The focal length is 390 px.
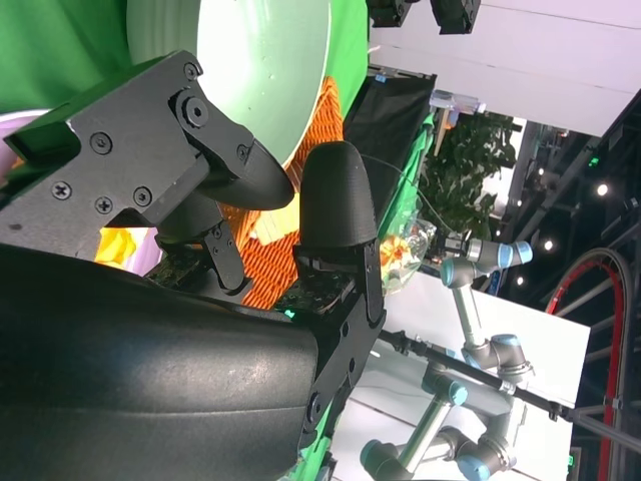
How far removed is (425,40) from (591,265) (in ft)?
12.601

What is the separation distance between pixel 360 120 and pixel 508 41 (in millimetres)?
1741

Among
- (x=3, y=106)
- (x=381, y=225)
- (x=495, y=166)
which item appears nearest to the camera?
(x=3, y=106)

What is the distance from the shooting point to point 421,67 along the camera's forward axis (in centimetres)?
272.7

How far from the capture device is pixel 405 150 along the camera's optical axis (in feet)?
3.828

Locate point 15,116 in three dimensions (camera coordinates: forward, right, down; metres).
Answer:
(0.203, -0.164, -0.065)

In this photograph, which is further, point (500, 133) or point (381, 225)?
point (500, 133)

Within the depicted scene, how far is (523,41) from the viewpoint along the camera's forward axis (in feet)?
7.675

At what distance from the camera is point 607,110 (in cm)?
251.2

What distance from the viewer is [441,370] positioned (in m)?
1.477

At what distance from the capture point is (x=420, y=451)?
4.383 feet

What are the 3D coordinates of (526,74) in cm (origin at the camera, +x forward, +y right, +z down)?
(250.7, 130.1, -107.4)

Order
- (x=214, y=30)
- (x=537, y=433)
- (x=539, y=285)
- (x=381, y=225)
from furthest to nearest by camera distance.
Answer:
(x=539, y=285) > (x=537, y=433) > (x=381, y=225) > (x=214, y=30)

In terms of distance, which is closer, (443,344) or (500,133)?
(443,344)

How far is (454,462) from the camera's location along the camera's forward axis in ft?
5.420

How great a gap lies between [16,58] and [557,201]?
5924mm

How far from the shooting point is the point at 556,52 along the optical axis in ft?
7.615

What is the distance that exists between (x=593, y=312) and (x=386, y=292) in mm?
4775

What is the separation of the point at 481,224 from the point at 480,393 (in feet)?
9.451

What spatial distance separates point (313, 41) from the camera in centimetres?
35.2

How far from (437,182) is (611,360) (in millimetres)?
2409

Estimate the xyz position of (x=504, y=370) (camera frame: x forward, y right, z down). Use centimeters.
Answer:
(163.8, 75.4, 55.5)

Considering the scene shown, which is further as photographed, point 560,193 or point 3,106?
point 560,193
